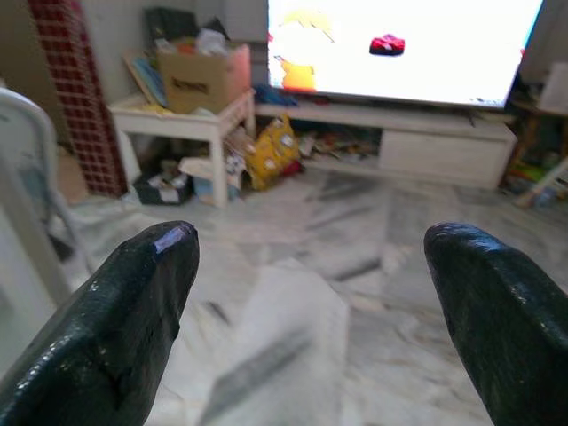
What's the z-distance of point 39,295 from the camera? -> 46.5 centimetres.
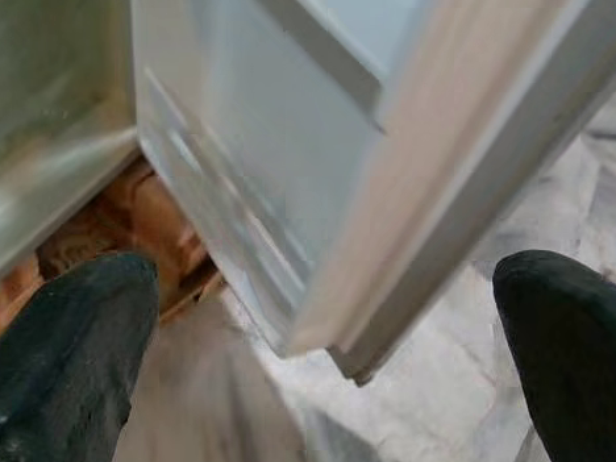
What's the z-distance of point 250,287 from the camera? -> 57.1 centimetres.
